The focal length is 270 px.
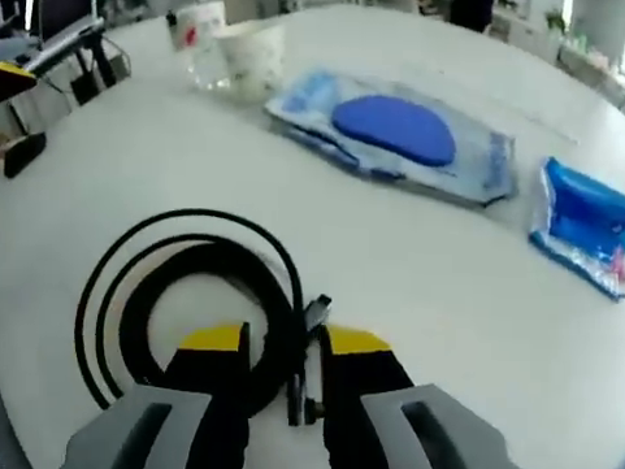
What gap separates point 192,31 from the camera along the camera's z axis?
22.5 centimetres

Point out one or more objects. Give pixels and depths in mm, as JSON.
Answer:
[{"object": "wipes pack", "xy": [415, 139], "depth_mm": 195}]

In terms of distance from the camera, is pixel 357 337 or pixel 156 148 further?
pixel 156 148

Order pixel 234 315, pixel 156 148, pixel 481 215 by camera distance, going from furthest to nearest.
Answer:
pixel 156 148 → pixel 481 215 → pixel 234 315

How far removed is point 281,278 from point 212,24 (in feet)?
0.937

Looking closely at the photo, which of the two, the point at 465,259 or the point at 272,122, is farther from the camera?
the point at 272,122

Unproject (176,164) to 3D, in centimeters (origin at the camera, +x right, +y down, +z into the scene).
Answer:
(-11.3, -5.7, 20.3)

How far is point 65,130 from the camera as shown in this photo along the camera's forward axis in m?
0.280

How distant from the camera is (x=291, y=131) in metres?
0.217

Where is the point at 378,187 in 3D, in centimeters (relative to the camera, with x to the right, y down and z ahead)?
(4.5, -3.1, 18.1)

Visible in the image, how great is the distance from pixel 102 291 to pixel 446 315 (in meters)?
0.199

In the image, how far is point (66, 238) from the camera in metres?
0.157

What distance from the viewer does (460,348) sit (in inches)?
4.54

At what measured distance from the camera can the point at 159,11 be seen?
2.792 meters

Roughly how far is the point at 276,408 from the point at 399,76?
361mm

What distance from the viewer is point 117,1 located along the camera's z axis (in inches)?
89.37

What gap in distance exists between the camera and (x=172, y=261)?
0.142 m

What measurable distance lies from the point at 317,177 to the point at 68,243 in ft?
0.670
